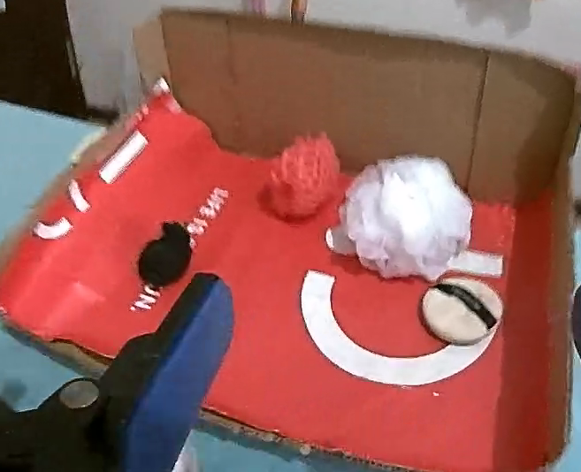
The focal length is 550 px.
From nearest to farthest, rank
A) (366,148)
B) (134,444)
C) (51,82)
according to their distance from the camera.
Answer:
(134,444), (366,148), (51,82)

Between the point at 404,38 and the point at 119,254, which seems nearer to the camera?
the point at 404,38

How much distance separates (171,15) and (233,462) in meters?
0.350

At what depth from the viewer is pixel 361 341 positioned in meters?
0.349

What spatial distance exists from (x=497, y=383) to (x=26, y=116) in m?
0.571

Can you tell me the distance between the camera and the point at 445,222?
0.356 metres

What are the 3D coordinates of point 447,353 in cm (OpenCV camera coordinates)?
(9.7, 7.7, 33.6)

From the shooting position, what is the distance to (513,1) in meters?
1.092

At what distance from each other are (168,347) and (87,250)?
32.9 centimetres

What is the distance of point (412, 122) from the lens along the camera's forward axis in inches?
16.33

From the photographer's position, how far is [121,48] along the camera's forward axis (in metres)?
1.670

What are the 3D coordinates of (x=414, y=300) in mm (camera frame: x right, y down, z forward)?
(84, 46, 370)

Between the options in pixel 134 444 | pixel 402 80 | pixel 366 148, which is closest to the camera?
pixel 134 444

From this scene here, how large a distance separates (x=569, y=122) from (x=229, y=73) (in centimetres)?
28.0

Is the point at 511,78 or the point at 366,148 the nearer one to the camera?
the point at 511,78

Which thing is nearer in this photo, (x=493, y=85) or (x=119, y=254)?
(x=493, y=85)

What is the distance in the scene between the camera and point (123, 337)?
0.359 metres

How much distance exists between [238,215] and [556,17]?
102.0 cm

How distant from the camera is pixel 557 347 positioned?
0.900ft

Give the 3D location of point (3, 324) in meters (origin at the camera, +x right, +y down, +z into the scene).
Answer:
(-0.219, 0.074, 0.371)

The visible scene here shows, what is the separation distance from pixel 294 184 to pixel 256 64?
0.113 metres

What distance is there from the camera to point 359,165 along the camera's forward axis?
0.463 metres

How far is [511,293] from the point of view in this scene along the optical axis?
0.366 meters
